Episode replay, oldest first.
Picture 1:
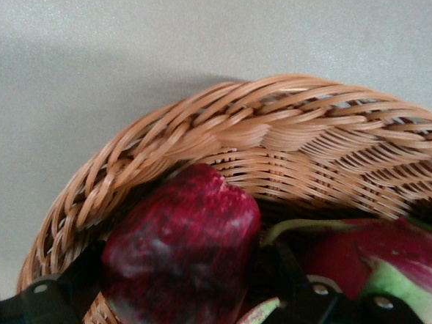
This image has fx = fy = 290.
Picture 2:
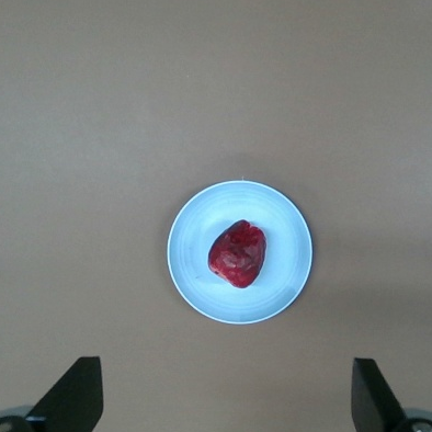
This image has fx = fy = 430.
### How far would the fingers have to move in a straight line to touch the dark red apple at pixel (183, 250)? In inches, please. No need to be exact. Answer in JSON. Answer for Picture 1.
{"estimate_in": 2}

